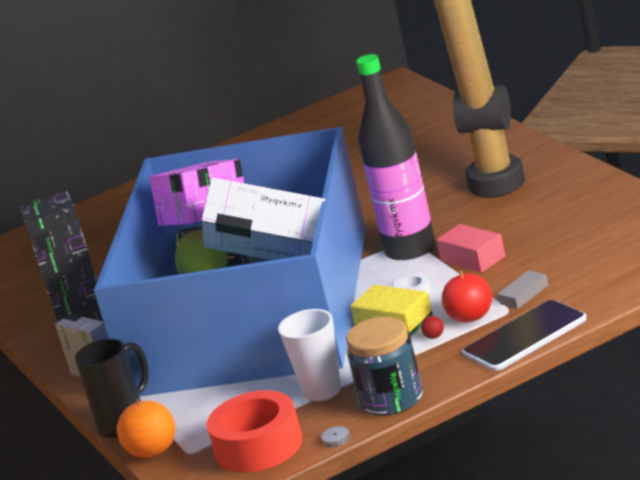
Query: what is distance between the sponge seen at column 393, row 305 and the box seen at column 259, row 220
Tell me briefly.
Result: It's about 0.2 meters.
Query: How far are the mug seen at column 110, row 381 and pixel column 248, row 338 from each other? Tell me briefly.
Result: approx 0.2 meters
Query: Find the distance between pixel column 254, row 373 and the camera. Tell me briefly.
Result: Roughly 2.8 meters from the viewpoint.
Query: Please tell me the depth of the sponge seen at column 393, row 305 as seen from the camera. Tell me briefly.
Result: Somewhere near 2.8 meters.
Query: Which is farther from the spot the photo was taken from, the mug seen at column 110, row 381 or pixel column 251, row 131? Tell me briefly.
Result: Pixel column 251, row 131, I'd say.
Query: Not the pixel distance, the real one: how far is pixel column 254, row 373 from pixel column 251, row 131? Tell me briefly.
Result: Estimated: 0.8 meters.
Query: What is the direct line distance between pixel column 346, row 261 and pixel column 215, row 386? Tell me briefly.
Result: Looks like 0.3 meters.
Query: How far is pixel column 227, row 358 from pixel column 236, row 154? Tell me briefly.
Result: Roughly 0.4 meters.
